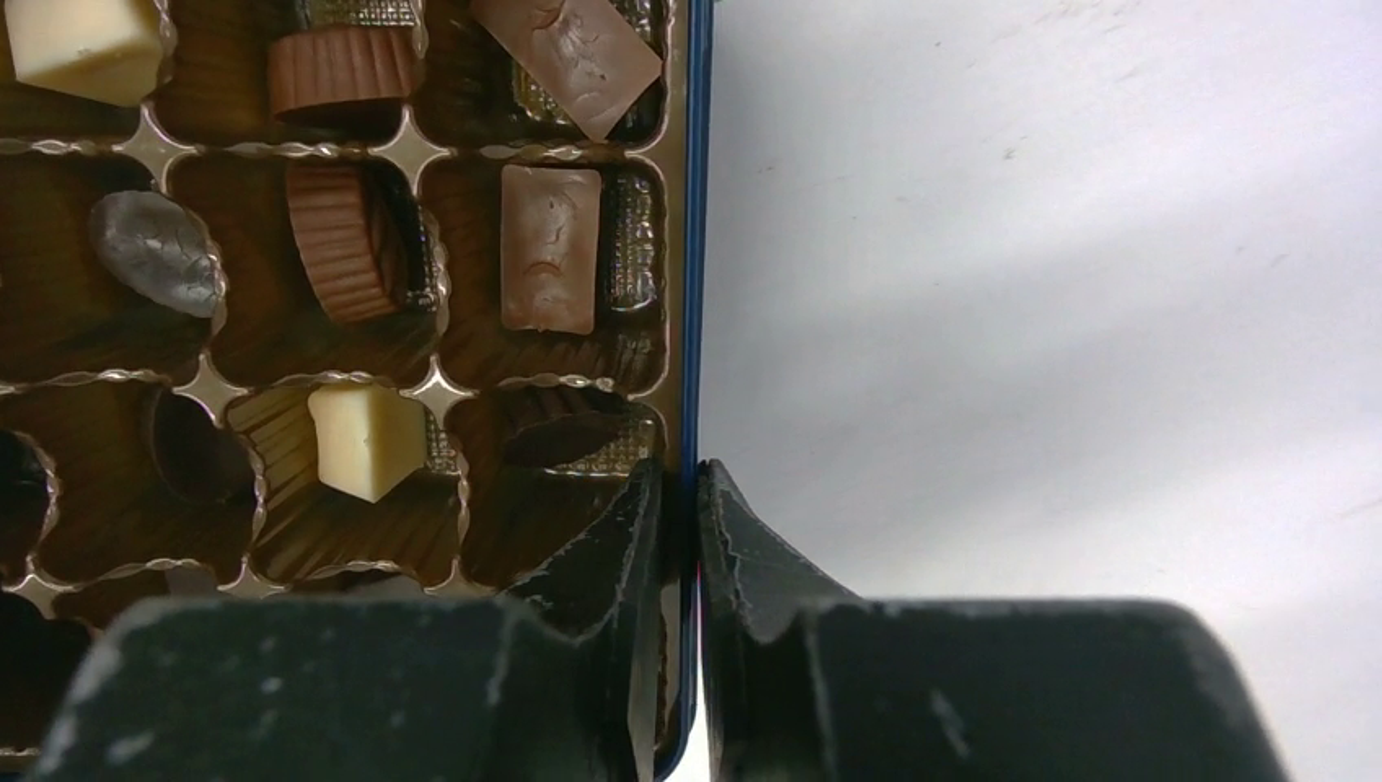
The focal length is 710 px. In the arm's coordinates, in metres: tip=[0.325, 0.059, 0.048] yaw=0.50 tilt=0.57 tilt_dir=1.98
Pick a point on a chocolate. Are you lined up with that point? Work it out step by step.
Chocolate: at (550, 243)
Where the gripper would land: (671, 405)
Gap right in the image ≈ -0.027 m
Gap up in the image ≈ 0.047 m
Image right, in the arm's axes = (cos(yaw), sin(yaw)) = (cos(0.50), sin(0.50)) = (0.878, 0.479)
Image up, in the arm's axes = (-sin(yaw), cos(yaw)) = (-0.479, 0.878)
Move = gap right * image right + gap up * image up = -0.027 * (0.878, 0.479) + 0.047 * (-0.479, 0.878) = (-0.046, 0.028) m
Goal = tip + move = (0.325, 0.059) + (-0.046, 0.028) = (0.279, 0.087) m
Distance to move = sqrt((-0.046)^2 + 0.028^2) = 0.054 m
Lined up (within 0.02 m)? 0.054 >= 0.02, so no
